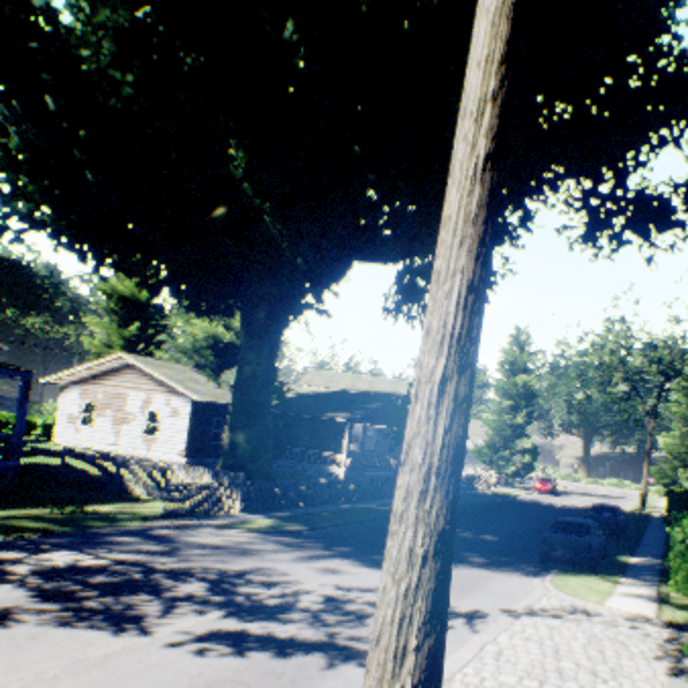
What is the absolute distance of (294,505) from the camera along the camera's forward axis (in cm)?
2910

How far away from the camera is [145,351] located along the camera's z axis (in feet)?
169

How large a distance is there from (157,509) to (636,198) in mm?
23493

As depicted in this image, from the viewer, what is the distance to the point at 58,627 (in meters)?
11.0

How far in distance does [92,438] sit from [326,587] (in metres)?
30.7

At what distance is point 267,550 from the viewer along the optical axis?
1897 cm

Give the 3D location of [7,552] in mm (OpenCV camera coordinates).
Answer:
(-7549, 4855, 15750)

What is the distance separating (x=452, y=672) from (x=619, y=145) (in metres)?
24.0

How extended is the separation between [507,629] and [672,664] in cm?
330

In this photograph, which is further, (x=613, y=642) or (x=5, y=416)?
(x=5, y=416)

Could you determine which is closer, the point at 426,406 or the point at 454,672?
the point at 426,406

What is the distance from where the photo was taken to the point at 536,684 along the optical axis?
9622 mm

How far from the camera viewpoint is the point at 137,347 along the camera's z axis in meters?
51.7

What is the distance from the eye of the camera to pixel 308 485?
30.1 metres

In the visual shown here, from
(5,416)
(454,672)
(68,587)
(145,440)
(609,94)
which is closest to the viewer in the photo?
(454,672)

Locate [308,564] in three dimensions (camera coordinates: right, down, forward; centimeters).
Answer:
(-91, 606, 1752)

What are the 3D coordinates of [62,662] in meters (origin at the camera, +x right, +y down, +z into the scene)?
(-3.96, 4.59, 9.55)

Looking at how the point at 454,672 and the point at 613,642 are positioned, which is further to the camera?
the point at 613,642

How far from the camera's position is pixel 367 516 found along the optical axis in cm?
2841

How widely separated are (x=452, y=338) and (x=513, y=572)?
15.0m

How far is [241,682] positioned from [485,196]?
7407 millimetres

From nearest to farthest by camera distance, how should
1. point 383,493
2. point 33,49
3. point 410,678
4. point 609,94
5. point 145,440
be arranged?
point 410,678, point 33,49, point 609,94, point 383,493, point 145,440

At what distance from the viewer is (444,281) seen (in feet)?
22.2
